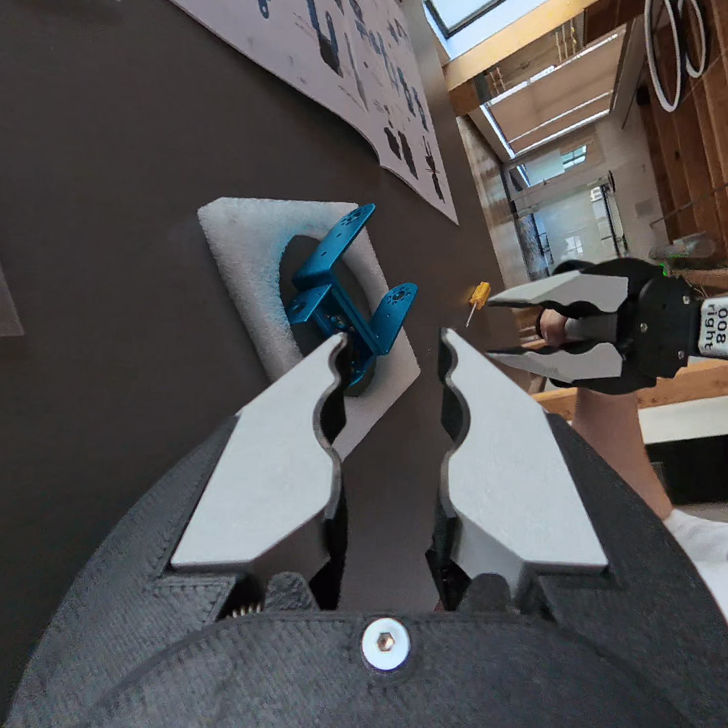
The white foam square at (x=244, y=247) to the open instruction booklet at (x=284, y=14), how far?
18.3 cm
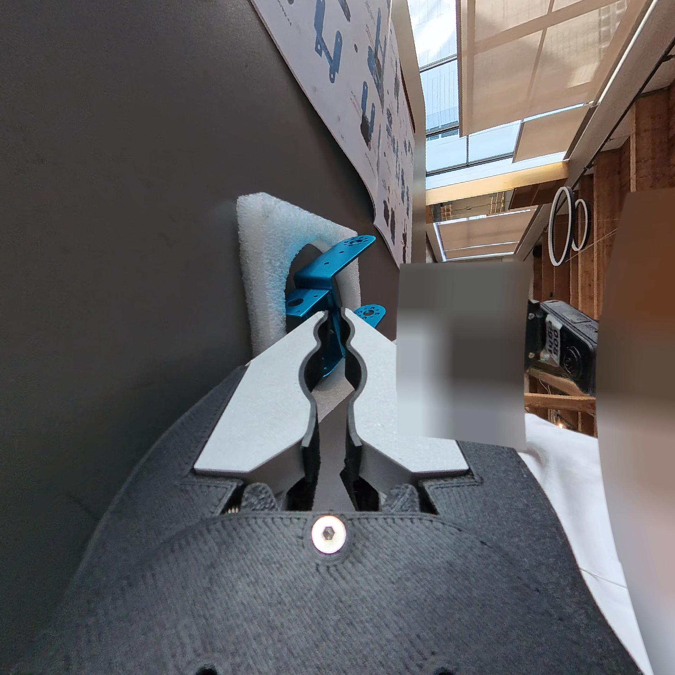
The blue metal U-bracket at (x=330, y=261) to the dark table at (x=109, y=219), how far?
9.8 cm
